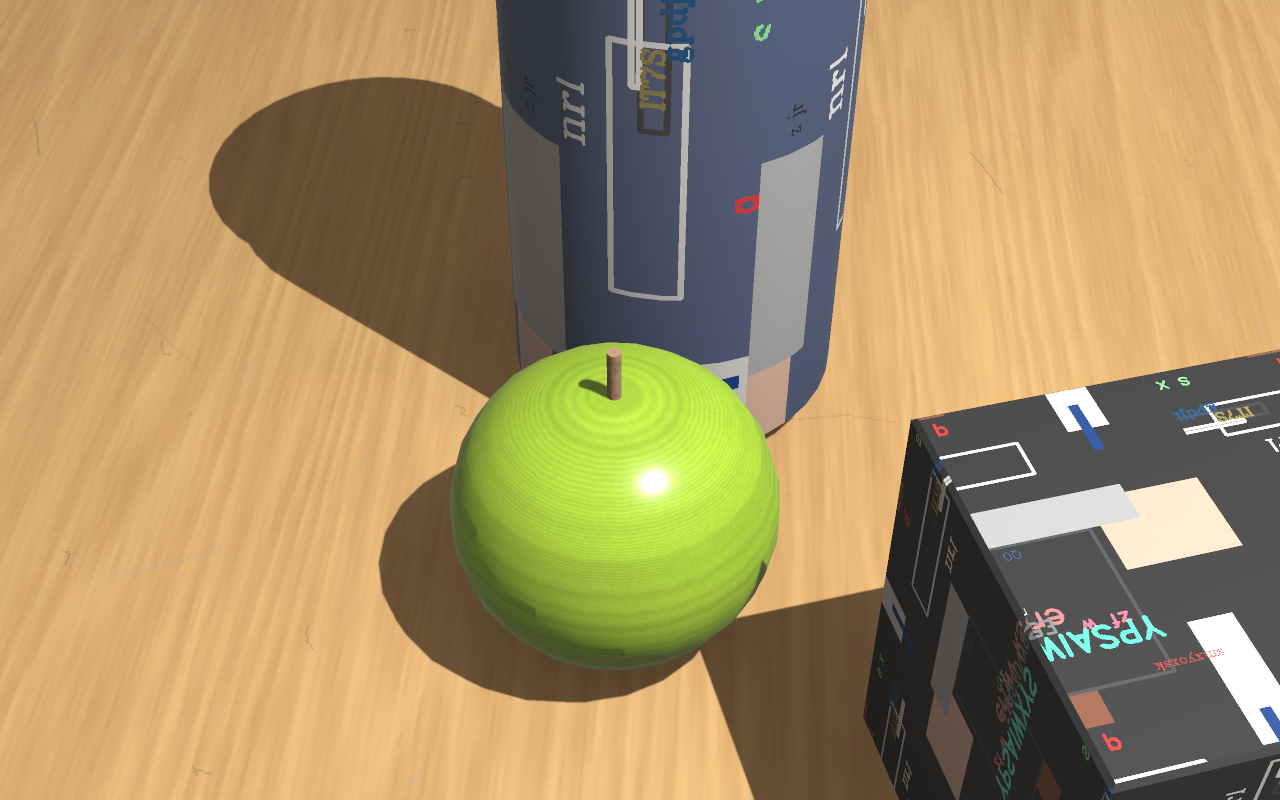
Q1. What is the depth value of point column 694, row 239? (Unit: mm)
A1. Along the camera's viewing axis, point column 694, row 239 is 315 mm out.

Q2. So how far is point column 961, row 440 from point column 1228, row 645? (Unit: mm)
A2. The straight-line distance between point column 961, row 440 and point column 1228, row 645 is 49 mm.

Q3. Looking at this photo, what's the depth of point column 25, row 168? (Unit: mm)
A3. Point column 25, row 168 is at a depth of 433 mm.

